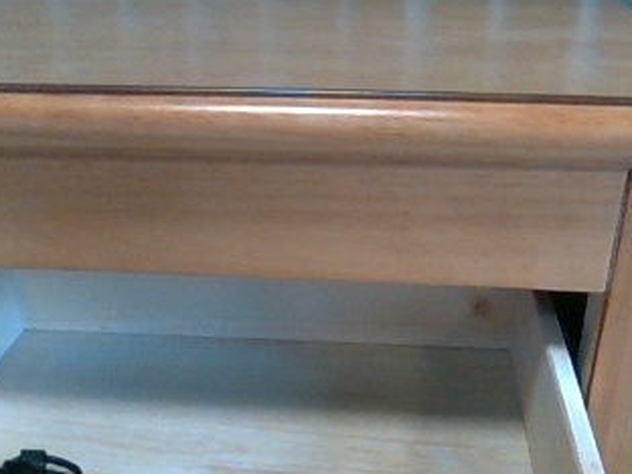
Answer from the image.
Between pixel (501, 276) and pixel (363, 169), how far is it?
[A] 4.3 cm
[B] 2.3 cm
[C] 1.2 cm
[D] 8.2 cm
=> [D] 8.2 cm
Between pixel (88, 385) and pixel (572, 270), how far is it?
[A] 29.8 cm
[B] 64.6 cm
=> [A] 29.8 cm
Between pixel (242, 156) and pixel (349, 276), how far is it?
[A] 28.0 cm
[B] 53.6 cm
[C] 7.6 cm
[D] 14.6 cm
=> [C] 7.6 cm
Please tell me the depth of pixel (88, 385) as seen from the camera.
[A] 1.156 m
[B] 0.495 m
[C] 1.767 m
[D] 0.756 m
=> [B] 0.495 m
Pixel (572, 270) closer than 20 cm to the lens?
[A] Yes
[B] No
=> [B] No
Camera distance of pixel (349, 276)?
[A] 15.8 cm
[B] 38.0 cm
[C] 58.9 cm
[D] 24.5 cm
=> [B] 38.0 cm
